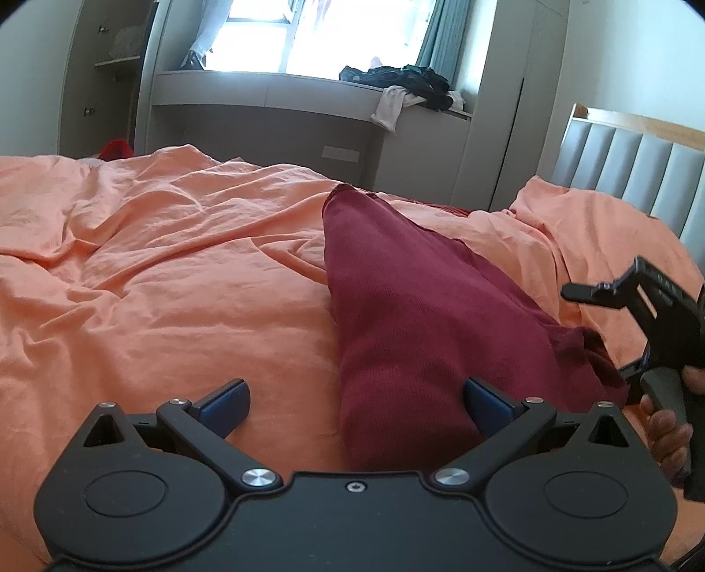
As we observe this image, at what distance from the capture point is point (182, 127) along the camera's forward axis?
172.2 cm

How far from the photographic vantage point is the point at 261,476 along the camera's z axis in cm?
6.1

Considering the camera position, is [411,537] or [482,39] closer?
[411,537]

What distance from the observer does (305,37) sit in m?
1.767

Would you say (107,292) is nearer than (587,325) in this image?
Yes

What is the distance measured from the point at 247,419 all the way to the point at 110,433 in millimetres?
71

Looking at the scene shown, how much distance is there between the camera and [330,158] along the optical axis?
2.082 m

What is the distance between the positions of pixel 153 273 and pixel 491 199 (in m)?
1.963

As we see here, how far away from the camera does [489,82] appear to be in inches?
57.23

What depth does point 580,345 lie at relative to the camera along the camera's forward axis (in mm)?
199

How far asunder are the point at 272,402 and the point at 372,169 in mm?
1868

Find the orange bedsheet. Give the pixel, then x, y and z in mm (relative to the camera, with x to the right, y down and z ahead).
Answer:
(154,263), at (-198, -40, 272)

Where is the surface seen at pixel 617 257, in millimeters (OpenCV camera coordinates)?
(479, -89, 468)

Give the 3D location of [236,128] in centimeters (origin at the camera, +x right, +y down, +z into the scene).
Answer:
(-81.8, -117.4, 185.3)

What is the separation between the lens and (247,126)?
185.8 centimetres

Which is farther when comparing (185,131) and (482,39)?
(185,131)

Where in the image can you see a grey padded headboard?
(630, 159)

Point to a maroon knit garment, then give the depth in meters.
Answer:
[396, 308], 0.170 meters

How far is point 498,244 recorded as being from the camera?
434mm

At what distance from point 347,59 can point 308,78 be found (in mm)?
807

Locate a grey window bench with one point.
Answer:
(264, 92)
